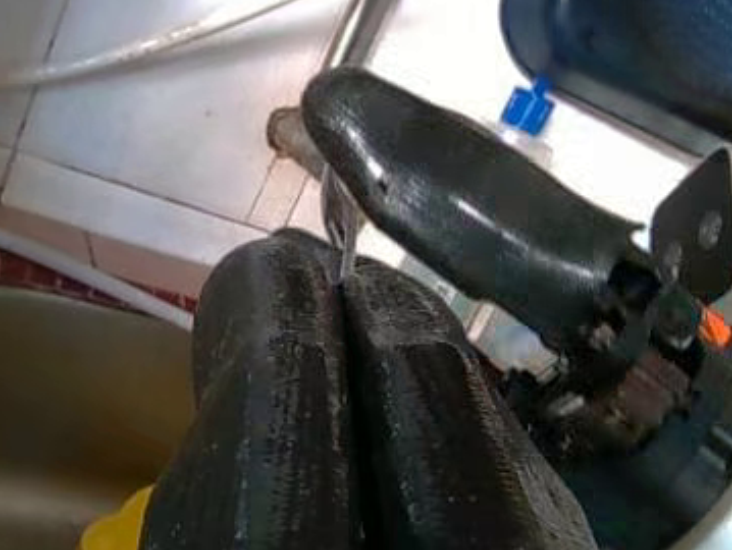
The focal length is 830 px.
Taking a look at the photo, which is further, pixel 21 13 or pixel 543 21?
pixel 543 21

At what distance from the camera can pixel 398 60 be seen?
23.01 inches

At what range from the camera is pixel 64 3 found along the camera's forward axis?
1.532 feet

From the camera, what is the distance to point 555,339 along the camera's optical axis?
159 millimetres

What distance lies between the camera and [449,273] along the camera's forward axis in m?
0.159

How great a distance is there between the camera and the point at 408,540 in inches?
2.32

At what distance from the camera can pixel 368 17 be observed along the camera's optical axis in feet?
1.765

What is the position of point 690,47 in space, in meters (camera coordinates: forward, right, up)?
(0.609, 0.229, 0.162)

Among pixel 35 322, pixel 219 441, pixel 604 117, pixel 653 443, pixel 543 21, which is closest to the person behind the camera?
pixel 219 441

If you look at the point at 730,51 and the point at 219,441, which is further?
the point at 730,51

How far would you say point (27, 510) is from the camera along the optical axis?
0.448 meters

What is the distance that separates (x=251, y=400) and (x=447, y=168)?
104 millimetres

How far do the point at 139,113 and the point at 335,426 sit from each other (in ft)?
1.591

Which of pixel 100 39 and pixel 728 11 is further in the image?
pixel 728 11

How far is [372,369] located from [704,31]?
611mm

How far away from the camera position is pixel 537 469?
0.065 m

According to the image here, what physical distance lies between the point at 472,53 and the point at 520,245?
19.15 inches

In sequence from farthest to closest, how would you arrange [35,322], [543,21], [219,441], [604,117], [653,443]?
1. [604,117]
2. [543,21]
3. [35,322]
4. [653,443]
5. [219,441]

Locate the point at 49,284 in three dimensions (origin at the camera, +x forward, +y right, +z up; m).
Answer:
(0.441, -0.176, -0.006)

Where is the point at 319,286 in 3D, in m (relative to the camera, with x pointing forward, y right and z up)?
(0.088, -0.005, -0.001)

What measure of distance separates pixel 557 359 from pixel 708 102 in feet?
1.758

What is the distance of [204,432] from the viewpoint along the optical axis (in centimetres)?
6.4

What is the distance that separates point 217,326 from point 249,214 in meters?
0.503
